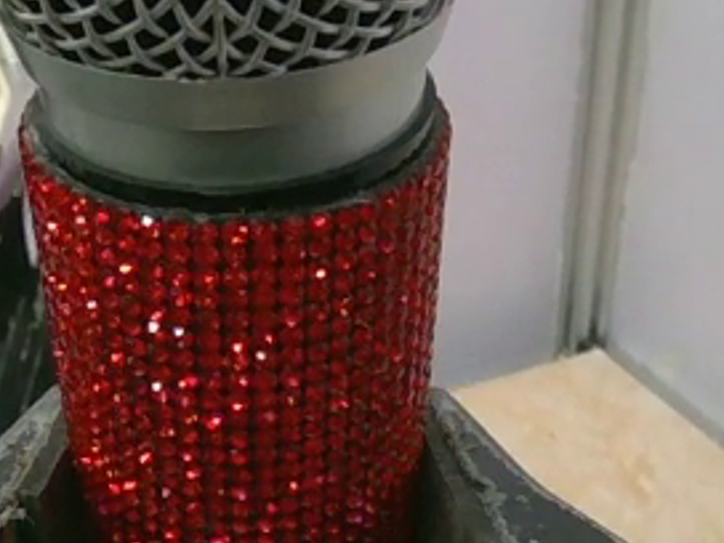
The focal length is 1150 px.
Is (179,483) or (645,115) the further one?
(645,115)

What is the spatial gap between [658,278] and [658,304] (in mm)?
21

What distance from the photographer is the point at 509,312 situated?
90.3 centimetres

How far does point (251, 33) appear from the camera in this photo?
77 millimetres

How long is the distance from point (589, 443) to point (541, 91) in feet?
0.809

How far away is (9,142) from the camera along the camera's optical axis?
34.5cm

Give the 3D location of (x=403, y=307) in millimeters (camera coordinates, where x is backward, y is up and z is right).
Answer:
(-102, -3, 3)

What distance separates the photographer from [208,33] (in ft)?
0.253

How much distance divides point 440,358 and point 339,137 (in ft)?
2.645

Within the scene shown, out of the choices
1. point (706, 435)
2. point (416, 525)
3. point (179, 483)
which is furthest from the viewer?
point (706, 435)

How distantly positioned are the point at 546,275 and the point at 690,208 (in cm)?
14.0

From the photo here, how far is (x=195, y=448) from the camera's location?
101 millimetres

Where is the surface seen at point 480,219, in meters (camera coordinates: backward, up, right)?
(-0.849, 0.038, 0.085)

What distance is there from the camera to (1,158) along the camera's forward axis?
340 millimetres

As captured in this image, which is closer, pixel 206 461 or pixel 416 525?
pixel 206 461

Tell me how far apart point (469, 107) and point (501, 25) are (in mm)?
60

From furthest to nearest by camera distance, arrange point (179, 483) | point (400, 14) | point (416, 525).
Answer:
point (416, 525), point (179, 483), point (400, 14)

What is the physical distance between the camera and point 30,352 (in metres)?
0.327

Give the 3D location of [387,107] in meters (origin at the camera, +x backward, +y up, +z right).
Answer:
(-0.089, 0.013, 0.002)

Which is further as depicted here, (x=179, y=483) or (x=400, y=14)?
(x=179, y=483)

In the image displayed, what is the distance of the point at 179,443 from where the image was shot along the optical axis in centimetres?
10.1

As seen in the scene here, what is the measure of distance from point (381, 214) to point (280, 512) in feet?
0.100

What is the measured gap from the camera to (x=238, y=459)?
101mm
